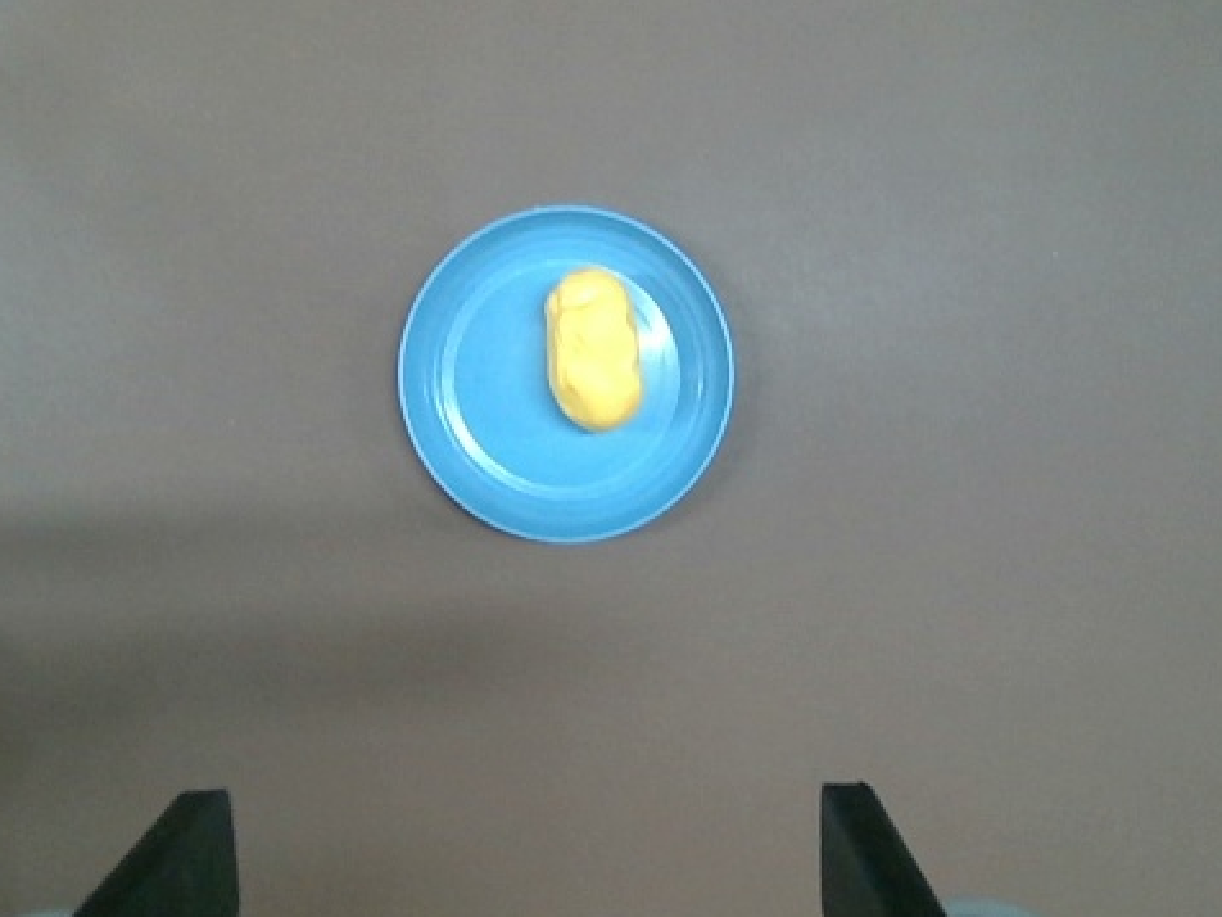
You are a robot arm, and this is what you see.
Is the potato seen at (591, 350) small enough across to fit a 0.09 metres opening? (yes/no) Answer: yes
I need the length of the potato seen at (591, 350). Use m. Answer: About 0.091 metres.
Please compute the straight-line distance between the potato seen at (591, 350) and the plate seen at (489, 437). Use m. Answer: It's about 0.094 metres.
